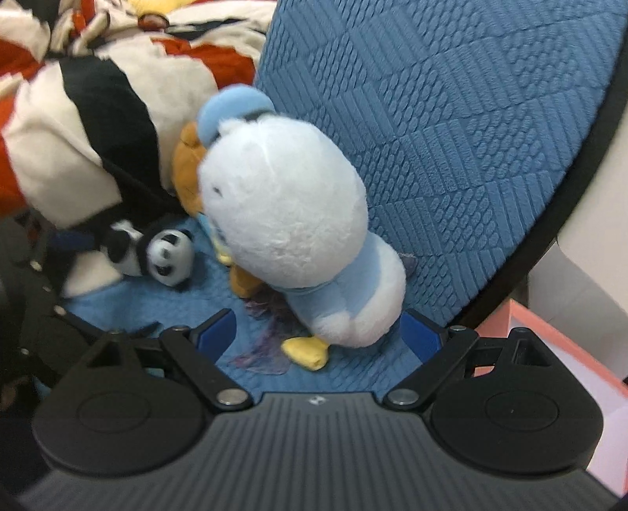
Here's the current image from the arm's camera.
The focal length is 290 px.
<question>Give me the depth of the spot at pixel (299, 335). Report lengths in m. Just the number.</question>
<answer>0.270</answer>
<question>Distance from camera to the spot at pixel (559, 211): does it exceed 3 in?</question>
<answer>yes</answer>
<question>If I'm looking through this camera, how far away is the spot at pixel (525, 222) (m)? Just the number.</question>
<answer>0.193</answer>
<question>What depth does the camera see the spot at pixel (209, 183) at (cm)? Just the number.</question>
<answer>17.6</answer>
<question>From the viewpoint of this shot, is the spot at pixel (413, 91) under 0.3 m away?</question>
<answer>yes</answer>
